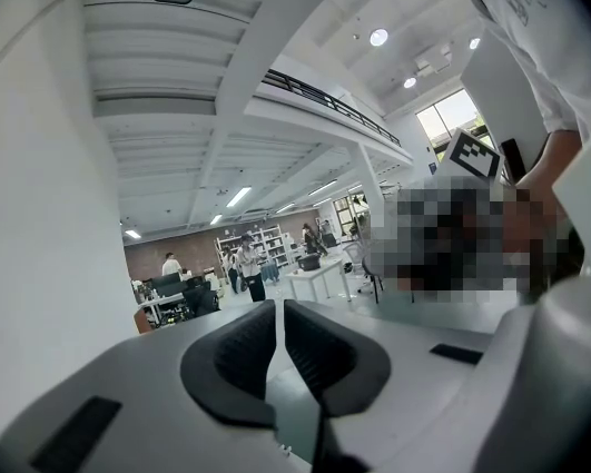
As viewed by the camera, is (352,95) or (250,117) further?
(352,95)

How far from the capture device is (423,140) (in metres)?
5.54

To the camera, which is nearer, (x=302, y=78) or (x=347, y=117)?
(x=347, y=117)

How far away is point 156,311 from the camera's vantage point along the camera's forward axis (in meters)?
3.03

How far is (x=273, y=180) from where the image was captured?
4.17 meters

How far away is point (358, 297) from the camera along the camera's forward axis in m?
2.77

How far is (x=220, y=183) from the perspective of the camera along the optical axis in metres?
3.27

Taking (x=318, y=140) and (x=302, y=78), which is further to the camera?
(x=302, y=78)

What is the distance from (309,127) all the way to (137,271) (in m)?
6.25

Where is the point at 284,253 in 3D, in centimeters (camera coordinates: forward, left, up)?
(529.8, 34.5, -53.1)

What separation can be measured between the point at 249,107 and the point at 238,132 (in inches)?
26.24

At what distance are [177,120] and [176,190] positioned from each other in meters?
2.17

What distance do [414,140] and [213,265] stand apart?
30.800ft

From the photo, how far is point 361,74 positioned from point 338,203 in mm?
4766

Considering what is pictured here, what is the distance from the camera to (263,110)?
4.869 feet

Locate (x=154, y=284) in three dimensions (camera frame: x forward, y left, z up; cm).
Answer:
(287.4, 300.3, -111.5)

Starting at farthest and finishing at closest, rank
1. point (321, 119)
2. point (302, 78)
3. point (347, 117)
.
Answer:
point (302, 78), point (347, 117), point (321, 119)

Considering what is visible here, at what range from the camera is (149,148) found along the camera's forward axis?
58.51 inches

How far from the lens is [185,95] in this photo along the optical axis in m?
1.04

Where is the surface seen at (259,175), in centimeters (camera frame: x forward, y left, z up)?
(355.4, 78.9, 137.7)

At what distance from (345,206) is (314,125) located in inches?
140.33

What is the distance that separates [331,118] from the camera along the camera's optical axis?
88.62 inches

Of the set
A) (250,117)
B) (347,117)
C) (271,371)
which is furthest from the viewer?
(347,117)
